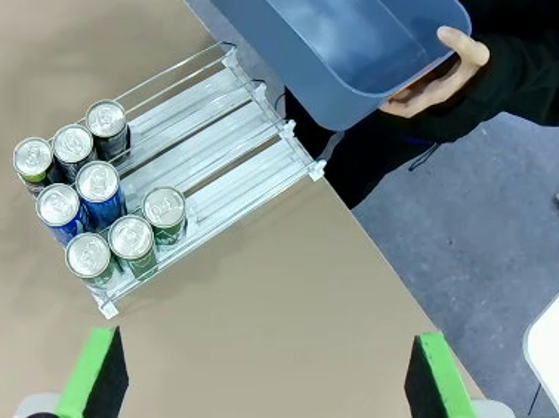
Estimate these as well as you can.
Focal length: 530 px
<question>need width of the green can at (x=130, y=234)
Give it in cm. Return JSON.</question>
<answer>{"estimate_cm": 4.7}</answer>
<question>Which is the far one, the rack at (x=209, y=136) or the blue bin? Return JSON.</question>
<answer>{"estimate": "rack"}</answer>
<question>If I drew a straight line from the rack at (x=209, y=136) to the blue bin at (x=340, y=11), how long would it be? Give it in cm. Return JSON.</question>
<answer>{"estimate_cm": 28.5}</answer>
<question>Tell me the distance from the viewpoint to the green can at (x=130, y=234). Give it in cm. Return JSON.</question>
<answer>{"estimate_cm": 59.3}</answer>
